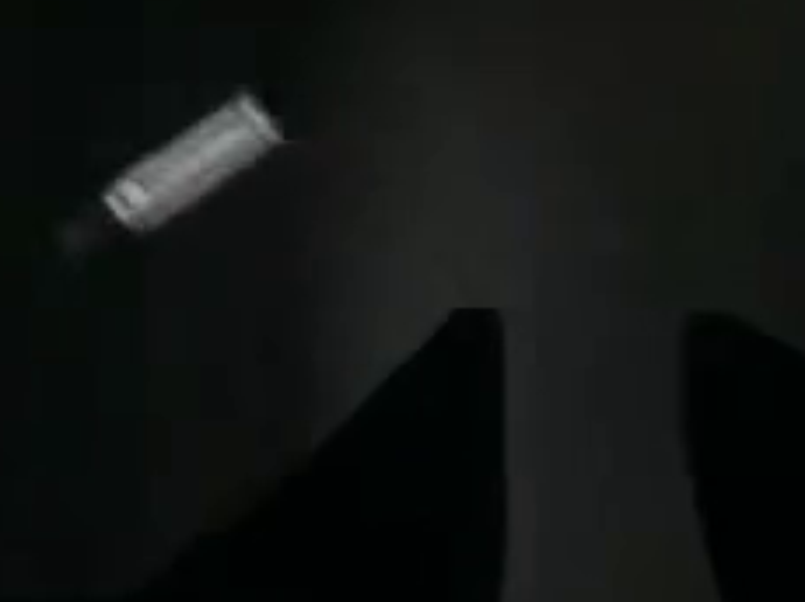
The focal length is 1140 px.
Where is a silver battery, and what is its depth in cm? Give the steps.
Location: (183, 169)
Edges: (112, 219), (266, 116)
Span in pixels = √((266 − 112)² + (219 − 116)²) = 185 px
Actual span ≈ 3.4 cm
Distance = focal length × actual span ÷ span in pixels = 1140 × 3.4 ÷ 185 = 21.0 cm
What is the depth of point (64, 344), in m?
0.211
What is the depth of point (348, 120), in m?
0.207
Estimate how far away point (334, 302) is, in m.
0.217
